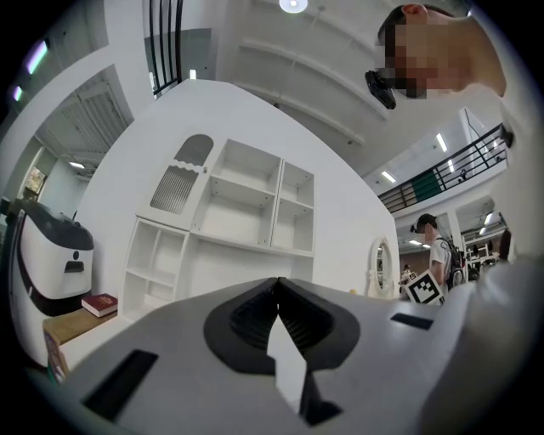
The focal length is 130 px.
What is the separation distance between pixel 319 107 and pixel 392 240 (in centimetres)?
477.7

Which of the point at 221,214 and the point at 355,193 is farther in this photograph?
the point at 355,193

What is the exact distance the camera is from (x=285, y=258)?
94.0 centimetres

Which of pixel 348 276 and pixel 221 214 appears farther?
pixel 348 276

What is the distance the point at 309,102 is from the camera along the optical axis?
3557 millimetres

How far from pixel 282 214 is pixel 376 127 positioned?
5.796 metres

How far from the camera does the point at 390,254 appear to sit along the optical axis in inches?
51.81

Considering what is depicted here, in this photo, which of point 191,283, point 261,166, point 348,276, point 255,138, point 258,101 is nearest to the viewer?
point 191,283

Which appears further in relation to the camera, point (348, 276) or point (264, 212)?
point (348, 276)

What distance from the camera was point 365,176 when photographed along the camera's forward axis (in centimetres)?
471.1

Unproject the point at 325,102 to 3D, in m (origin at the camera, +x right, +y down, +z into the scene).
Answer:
(1.780, -3.995, 3.444)

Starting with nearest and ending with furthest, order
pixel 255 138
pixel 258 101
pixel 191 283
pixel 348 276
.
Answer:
1. pixel 191 283
2. pixel 348 276
3. pixel 255 138
4. pixel 258 101

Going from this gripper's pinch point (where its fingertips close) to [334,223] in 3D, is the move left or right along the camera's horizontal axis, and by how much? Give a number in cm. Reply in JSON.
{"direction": "right", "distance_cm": 56.7}

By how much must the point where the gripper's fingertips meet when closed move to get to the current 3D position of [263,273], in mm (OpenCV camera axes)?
(-93, 357, 743)

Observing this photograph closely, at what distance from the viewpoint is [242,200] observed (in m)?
0.867

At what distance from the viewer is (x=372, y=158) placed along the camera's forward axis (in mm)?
4317

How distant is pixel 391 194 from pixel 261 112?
481.7cm

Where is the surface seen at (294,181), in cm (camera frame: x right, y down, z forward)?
(16.5, -29.5, 106.6)

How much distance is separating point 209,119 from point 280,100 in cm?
394.5

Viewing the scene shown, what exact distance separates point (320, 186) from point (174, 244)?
1.359m

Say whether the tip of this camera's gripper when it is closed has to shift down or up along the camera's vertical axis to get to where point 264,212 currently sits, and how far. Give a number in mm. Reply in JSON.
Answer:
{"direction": "up", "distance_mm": 74}

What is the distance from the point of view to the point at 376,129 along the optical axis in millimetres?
3675

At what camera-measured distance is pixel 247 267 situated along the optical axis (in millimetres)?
835

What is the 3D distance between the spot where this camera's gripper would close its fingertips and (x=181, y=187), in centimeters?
67.3

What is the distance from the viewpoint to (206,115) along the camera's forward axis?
1.088m

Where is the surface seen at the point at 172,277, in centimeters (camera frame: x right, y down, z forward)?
(-53.8, 32.5, 53.1)

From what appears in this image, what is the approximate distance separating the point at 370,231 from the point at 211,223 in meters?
1.707
